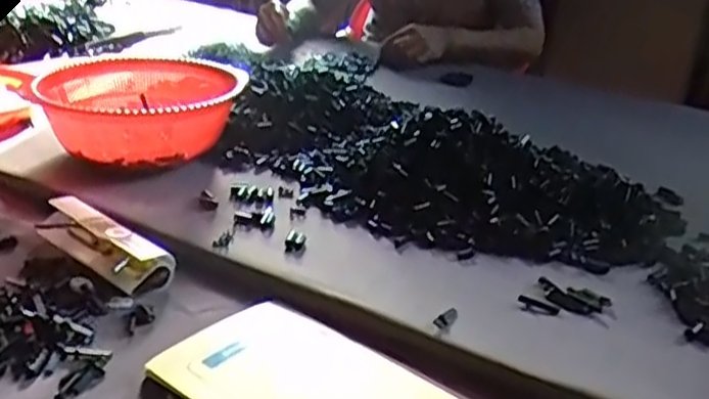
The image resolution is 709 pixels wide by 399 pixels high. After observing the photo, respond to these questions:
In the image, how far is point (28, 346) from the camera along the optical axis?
0.540 metres

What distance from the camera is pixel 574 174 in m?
0.808

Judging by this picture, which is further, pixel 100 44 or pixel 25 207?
pixel 100 44

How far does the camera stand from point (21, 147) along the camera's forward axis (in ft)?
2.743

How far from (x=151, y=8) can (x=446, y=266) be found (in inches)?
49.17

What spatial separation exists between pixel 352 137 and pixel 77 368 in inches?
20.74

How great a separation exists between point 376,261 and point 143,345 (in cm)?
22.3

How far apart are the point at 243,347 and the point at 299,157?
0.383 metres

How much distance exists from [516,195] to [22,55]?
3.024 ft

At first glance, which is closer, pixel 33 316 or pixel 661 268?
pixel 33 316

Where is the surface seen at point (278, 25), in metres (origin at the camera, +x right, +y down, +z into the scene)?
(-0.145, -0.331, 1.367)

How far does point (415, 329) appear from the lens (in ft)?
1.896

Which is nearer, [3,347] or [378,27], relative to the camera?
[3,347]

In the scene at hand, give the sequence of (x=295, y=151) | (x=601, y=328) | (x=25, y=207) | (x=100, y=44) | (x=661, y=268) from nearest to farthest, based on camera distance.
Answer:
(x=601, y=328) → (x=661, y=268) → (x=25, y=207) → (x=295, y=151) → (x=100, y=44)

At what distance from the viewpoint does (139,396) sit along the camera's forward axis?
19.99 inches

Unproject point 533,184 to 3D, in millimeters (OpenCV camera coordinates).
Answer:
(198, -16, 793)

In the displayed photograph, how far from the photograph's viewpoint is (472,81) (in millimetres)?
1316

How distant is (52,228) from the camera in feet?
2.253

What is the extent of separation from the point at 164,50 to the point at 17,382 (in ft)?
3.188

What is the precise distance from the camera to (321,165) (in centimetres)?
84.9

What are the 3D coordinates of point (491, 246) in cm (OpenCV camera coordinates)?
(13.6, 4.6, 71.2)

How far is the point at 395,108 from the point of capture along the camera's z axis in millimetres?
1094

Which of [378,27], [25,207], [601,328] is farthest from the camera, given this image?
[378,27]
